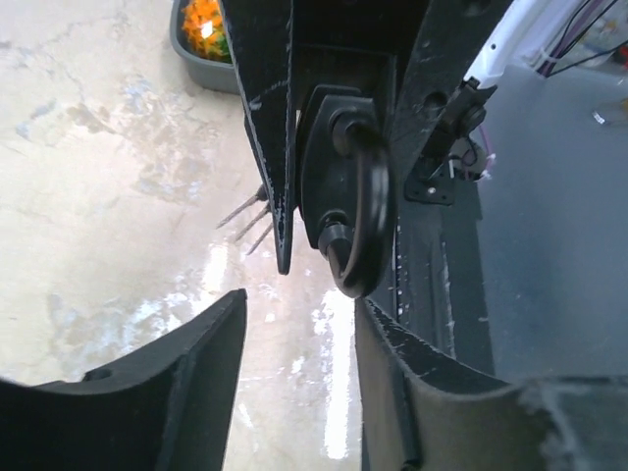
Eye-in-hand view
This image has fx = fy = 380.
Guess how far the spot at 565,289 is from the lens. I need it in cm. The depth is 50.2 cm.
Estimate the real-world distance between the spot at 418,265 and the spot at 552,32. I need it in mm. About 538 mm, straight-line.
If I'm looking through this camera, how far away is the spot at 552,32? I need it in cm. Roughly 68.0 cm from the viewpoint.
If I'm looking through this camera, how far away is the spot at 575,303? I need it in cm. Roughly 49.4 cm from the viewpoint.
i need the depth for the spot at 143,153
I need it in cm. Roughly 49.4 cm from the viewpoint.
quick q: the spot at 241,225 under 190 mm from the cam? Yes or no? no
